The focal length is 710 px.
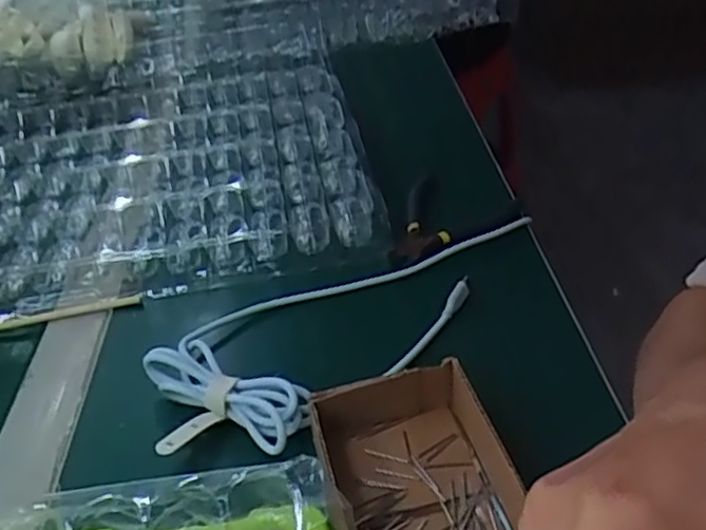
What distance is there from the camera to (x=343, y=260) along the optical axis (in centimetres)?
49.9

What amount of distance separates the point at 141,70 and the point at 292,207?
29.1 centimetres

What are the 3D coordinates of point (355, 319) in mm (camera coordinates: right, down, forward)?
(1, 36, 471)

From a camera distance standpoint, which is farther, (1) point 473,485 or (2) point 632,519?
(1) point 473,485

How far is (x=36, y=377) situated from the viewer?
1.403ft

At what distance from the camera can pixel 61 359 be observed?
44.3cm

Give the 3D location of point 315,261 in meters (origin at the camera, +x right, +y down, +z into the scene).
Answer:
(-0.027, -0.003, 0.496)

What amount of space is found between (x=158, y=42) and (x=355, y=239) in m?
0.408

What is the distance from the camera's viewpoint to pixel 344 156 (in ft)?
2.048

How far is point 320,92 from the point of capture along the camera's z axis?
2.440 ft

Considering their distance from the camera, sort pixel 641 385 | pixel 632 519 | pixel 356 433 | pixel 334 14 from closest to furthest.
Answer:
pixel 632 519
pixel 641 385
pixel 356 433
pixel 334 14

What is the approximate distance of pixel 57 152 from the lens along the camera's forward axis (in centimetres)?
67.2

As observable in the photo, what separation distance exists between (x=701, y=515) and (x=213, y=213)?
1.468 feet

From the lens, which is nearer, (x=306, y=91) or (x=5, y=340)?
(x=5, y=340)

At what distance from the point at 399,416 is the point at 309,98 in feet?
1.441

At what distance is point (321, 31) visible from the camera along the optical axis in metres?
0.773

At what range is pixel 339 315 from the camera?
47.1cm

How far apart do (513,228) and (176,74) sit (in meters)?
0.417

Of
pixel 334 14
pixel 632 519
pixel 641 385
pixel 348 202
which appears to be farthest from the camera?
pixel 334 14

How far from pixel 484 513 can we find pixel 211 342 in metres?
0.199

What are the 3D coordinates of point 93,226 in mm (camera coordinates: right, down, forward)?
(-202, -30, 553)

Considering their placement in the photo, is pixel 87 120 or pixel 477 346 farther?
pixel 87 120

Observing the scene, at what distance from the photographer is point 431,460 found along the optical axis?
35.5cm
